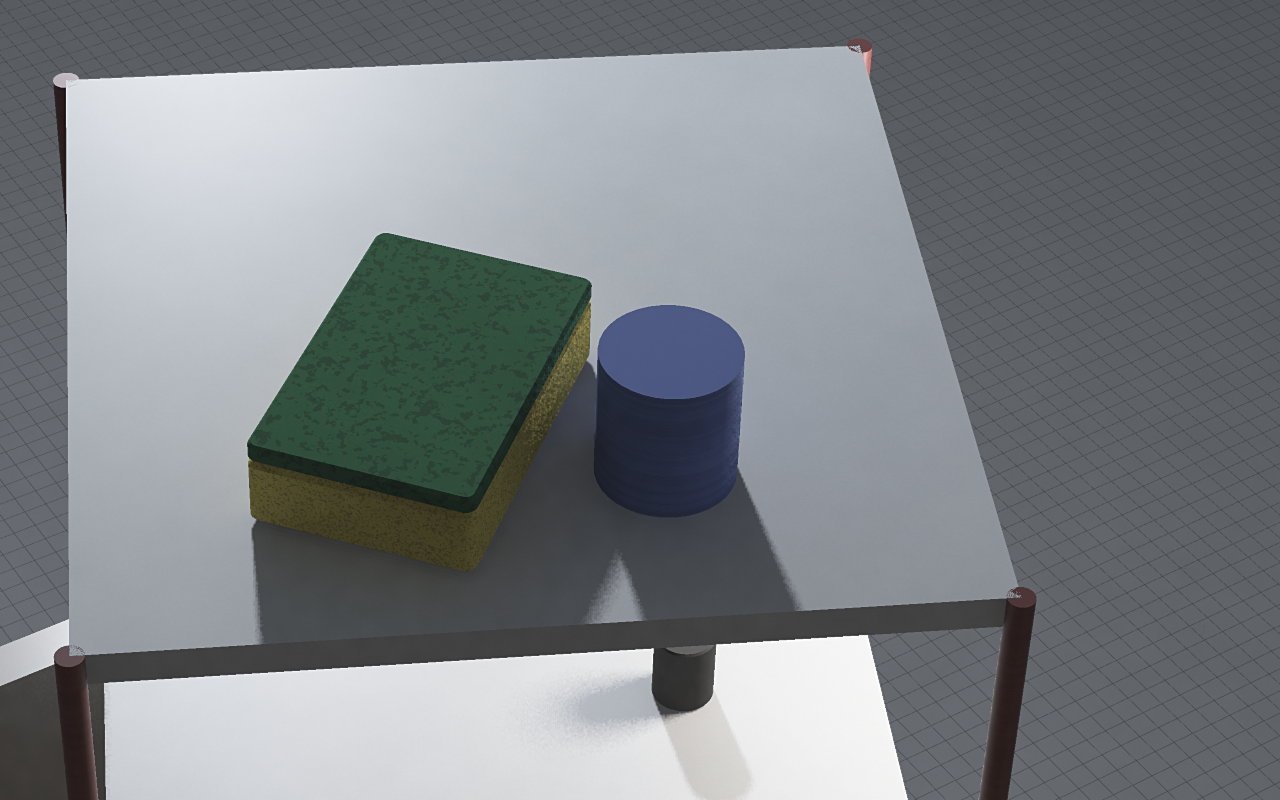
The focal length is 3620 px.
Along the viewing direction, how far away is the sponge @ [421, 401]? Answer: 40.2 inches
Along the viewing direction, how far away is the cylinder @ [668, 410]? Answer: 39.5 inches
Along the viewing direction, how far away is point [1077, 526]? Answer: 111.6 inches
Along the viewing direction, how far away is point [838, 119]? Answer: 46.4 inches
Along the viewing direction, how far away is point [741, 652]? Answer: 49.2 inches
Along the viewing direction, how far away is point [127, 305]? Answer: 43.1 inches
